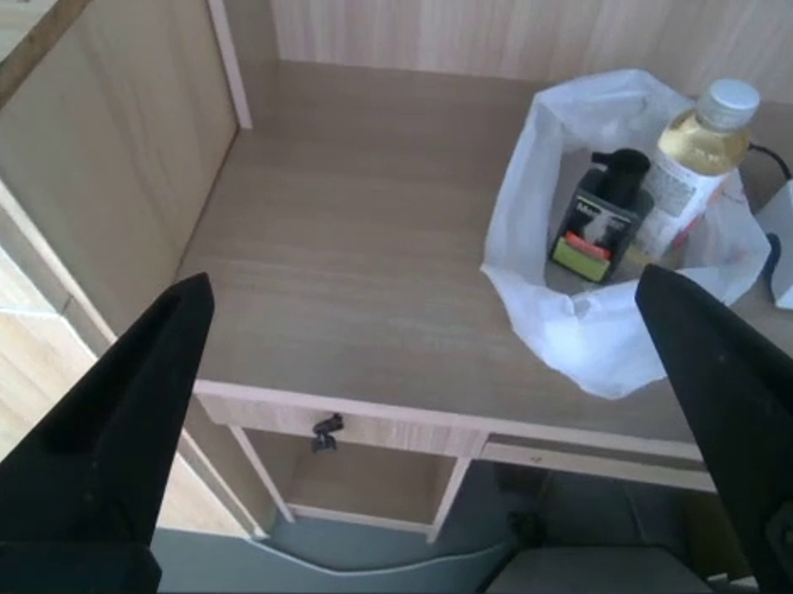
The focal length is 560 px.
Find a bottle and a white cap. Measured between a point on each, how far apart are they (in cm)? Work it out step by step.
Bottle: pixel (702, 144), depth ≈ 44.7 cm
White cap: pixel (729, 100), depth ≈ 42.2 cm
Gap across the image ≈ 2.7 cm
Depth gap = 44.7 − 42.2 = 2.5 cm
Distance = √(gap across the image² + depth gap²) = √(2.7² + 2.5²) = 3.7 cm
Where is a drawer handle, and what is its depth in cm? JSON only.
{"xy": [324, 442], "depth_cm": 52.7}
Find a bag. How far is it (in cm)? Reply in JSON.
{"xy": [604, 113], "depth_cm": 56.3}
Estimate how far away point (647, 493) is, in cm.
111.1
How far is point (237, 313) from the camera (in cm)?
51.7
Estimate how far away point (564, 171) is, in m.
0.605
